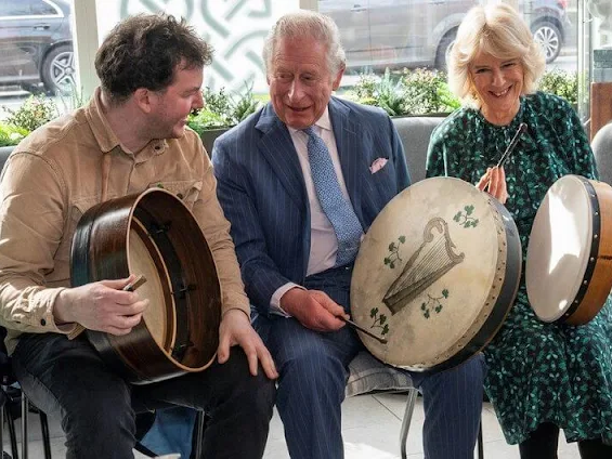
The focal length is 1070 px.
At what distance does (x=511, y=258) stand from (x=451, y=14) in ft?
10.8

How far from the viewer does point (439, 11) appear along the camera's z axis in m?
5.47

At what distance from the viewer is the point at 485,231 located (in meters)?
2.44

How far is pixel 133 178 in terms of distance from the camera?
2.50 meters

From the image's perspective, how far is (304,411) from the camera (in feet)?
8.10

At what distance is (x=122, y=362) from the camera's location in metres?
2.26

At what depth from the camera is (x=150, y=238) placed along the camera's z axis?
244 cm

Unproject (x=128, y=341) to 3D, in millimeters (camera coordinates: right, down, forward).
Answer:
(-370, 233, 2221)

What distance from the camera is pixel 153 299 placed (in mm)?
2403

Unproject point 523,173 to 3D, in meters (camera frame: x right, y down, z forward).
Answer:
(0.60, -0.15, 2.96)

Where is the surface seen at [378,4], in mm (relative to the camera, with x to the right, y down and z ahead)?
(366, -1134, 5388)

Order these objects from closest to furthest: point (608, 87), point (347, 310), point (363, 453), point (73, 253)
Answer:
point (73, 253) < point (347, 310) < point (363, 453) < point (608, 87)

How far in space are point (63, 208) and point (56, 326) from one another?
0.28m

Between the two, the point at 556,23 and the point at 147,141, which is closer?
the point at 147,141

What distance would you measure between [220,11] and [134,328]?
2.95 m

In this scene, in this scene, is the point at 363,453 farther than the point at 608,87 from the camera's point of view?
No

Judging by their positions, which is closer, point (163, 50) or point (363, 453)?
point (163, 50)

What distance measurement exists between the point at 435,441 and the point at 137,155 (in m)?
0.99

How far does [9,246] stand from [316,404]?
78 cm

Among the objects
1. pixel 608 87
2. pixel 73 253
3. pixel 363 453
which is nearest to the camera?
pixel 73 253

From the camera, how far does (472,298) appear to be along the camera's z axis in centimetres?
240

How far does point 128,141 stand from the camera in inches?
98.1

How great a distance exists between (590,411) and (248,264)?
0.93 meters
